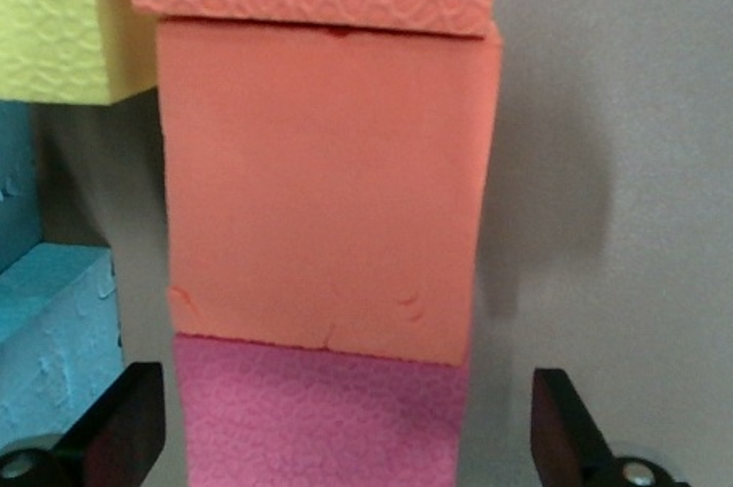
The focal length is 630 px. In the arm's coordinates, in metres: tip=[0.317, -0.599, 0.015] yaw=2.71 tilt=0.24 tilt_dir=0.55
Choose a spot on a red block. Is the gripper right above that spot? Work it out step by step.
Red block: at (328, 447)
Going straight down, the gripper lands at: (350, 399)
Error right in the picture ≈ 0.003 m
Error up in the picture ≈ 0.016 m, ignoring height (the point only appears below the landing spot because of the viewpoint)
Picture right, in the arm's axes = (cos(yaw), sin(yaw)) = (cos(2.71), sin(2.71)) = (-0.908, 0.418)
Picture up, in the arm's axes = (-sin(yaw), cos(yaw)) = (-0.418, -0.908)
Move = error right * picture right + error up * picture up = 0.003 * (-0.908, 0.418) + 0.016 * (-0.418, -0.908) = (-0.009, -0.013) m
Goal = tip + move = (0.317, -0.599) + (-0.009, -0.013) = (0.308, -0.612) m
Distance to move = sqrt((-0.009)^2 + (-0.013)^2) = 0.016 m
Lined up (within 0.02 m)? 0.016 < 0.02, so yes
